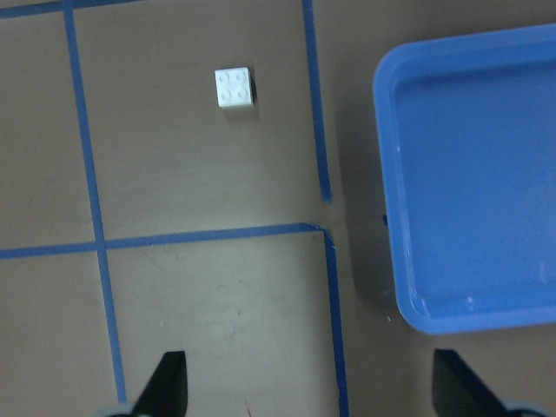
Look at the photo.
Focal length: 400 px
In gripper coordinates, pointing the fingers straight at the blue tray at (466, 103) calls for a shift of 17 centimetres to the right and 13 centimetres up.
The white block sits 30 centimetres from the gripper's fingertips.
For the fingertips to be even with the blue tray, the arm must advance 25 centimetres.
